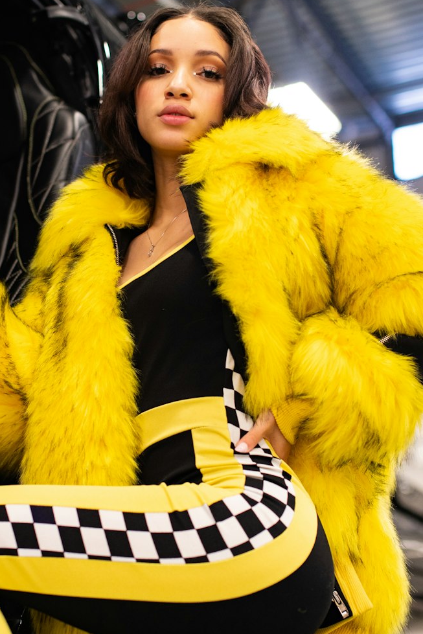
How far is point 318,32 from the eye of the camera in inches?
319

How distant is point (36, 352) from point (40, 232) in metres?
0.37

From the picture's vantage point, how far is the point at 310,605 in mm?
1150

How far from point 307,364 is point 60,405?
38 cm

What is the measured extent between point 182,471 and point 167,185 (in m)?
0.63

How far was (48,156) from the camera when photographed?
6.36 feet

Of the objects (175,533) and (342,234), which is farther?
(342,234)

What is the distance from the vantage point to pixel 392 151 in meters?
9.80

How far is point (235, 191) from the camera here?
54.9 inches

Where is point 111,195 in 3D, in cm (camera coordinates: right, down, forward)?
(-19, -23, 169)

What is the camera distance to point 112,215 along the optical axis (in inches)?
64.6

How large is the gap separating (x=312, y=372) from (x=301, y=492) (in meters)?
0.17

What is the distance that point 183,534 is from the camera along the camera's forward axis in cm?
113

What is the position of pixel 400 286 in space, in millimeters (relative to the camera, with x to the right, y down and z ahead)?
(276, -45, 1298)

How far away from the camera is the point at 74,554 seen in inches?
43.1

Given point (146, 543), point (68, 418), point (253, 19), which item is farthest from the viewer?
point (253, 19)

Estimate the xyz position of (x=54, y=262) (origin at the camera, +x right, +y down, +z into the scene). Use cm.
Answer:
(-29, -10, 164)

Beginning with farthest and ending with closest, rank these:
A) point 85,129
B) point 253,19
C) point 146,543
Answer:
point 253,19 → point 85,129 → point 146,543

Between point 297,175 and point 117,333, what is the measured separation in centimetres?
39

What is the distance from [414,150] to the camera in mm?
9814

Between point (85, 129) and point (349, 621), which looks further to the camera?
point (85, 129)

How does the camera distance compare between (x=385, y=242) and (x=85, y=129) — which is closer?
(x=385, y=242)

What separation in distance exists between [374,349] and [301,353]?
0.10 m
